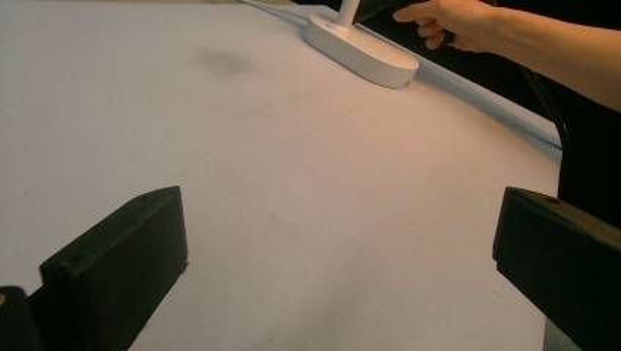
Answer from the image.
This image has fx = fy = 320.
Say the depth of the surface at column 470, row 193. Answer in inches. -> approx. 11.2 in
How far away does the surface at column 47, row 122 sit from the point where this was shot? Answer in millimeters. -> approx. 200 mm
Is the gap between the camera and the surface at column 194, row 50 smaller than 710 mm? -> yes
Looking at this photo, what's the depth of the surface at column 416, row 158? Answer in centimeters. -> approx. 30.3 cm
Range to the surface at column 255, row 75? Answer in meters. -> approx. 0.331 m
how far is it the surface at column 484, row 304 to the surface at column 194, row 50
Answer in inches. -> approx. 13.4 in
